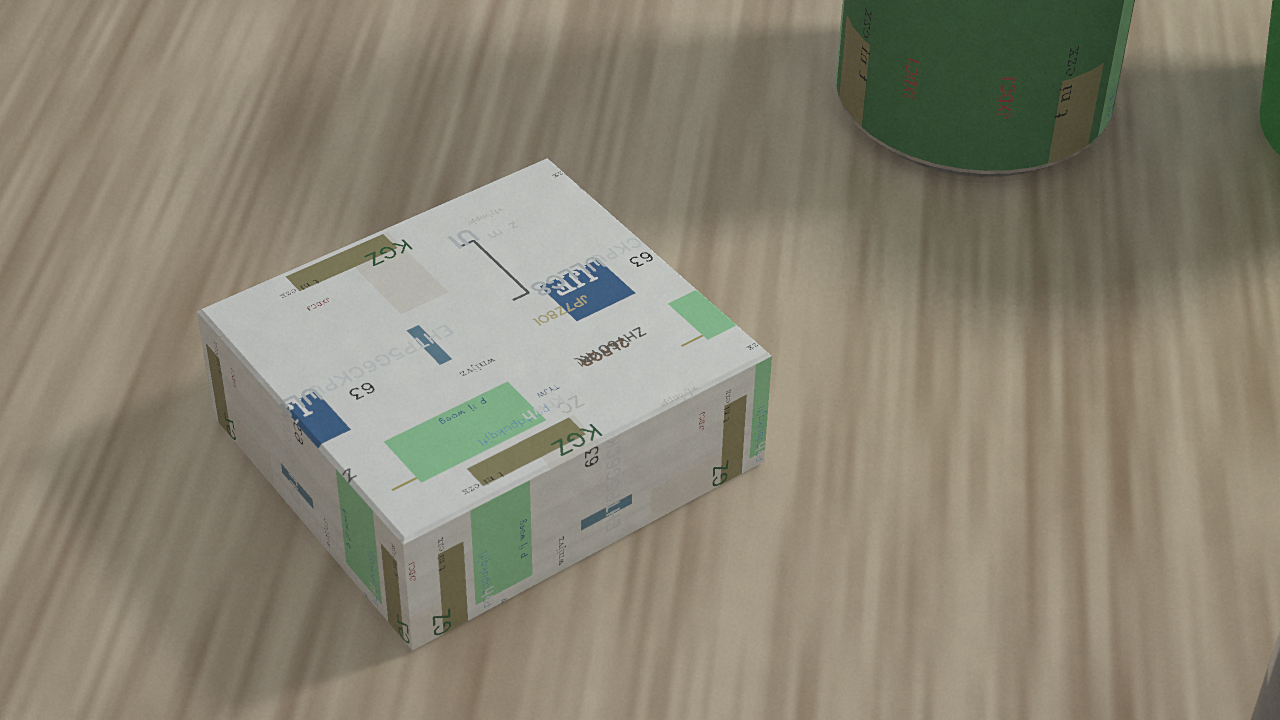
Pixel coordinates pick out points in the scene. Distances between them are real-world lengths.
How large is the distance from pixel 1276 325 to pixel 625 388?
5.99 inches

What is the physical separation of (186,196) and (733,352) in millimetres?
149

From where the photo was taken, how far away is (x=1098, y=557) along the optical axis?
0.428m

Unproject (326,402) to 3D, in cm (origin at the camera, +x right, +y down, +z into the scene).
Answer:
(-5.8, 0.8, 41.3)

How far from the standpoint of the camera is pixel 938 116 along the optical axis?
0.500 m

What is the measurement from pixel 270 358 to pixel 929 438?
13.3cm

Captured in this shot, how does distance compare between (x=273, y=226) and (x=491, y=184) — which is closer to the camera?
(x=491, y=184)

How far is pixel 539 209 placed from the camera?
455mm

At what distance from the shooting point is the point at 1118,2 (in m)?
0.489

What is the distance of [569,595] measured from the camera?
16.51 inches

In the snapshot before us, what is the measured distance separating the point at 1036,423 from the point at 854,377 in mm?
39

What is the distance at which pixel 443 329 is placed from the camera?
1.404ft

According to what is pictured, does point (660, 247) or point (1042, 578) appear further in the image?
point (660, 247)

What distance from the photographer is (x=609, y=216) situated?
1.488 ft

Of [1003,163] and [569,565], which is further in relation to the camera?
[1003,163]

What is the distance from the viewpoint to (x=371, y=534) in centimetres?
40.0

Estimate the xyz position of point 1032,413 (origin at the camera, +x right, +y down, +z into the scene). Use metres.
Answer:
(0.080, 0.011, 0.457)
